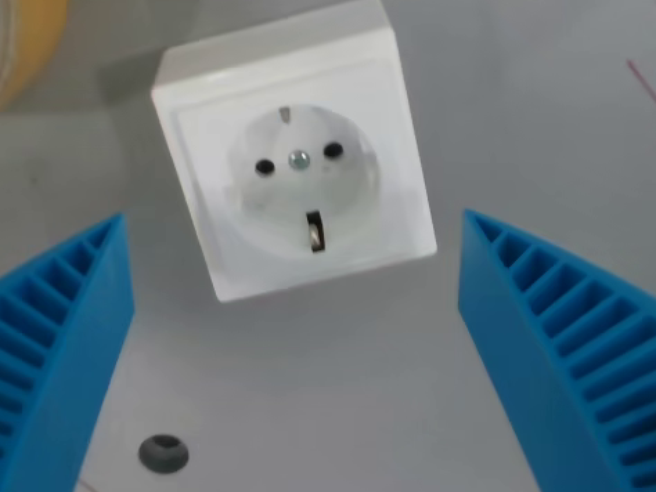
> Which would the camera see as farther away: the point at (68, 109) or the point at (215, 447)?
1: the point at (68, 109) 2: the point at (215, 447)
2
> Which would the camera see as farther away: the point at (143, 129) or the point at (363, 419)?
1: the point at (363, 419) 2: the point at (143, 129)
1
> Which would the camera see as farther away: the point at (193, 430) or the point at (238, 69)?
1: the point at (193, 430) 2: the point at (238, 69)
1
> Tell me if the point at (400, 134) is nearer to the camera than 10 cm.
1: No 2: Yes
1
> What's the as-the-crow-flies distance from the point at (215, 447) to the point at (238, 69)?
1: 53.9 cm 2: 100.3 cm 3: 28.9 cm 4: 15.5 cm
4
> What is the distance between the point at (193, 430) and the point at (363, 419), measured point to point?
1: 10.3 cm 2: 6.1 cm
2
